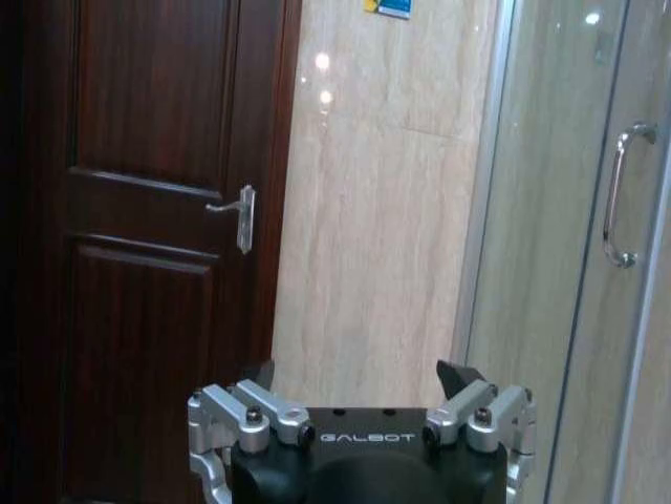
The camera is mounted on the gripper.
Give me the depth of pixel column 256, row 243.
99.3 cm
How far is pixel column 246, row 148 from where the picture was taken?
98.0 cm
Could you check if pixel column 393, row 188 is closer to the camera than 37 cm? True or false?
false
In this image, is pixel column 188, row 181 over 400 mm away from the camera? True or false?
true
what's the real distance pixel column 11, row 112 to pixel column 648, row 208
140.8 cm
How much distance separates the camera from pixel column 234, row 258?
100.1 cm
